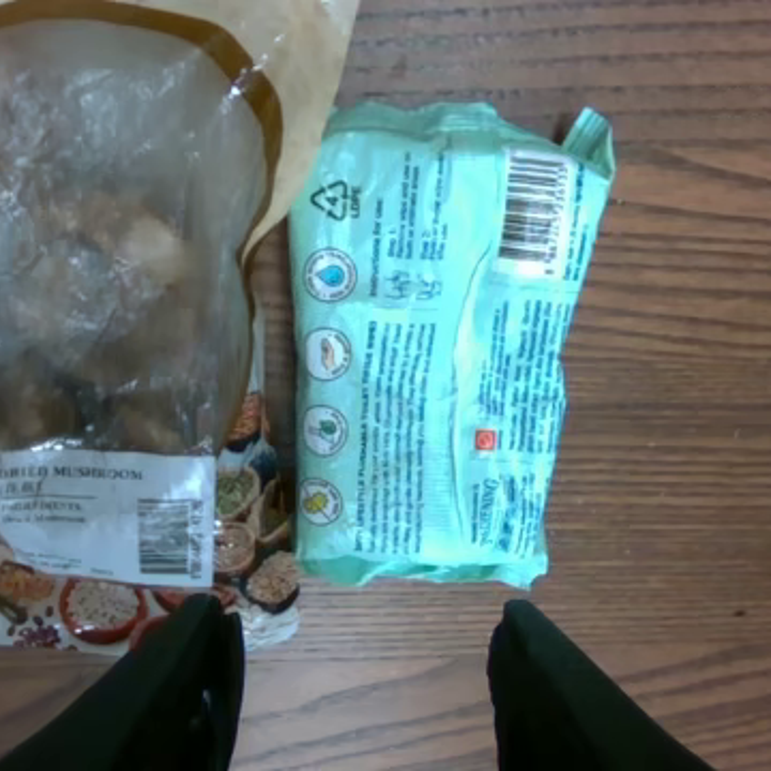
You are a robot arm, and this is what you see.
Suppose a robot drags the Pantree pouch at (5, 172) a little to the right. Relative to the image, is that toward the centre or away from the centre?

toward the centre

To guard the teal packet at (448, 210) against a sideways collision with the Pantree pouch, on which side of the teal packet at (448, 210) should a bumper go, left or right?

left

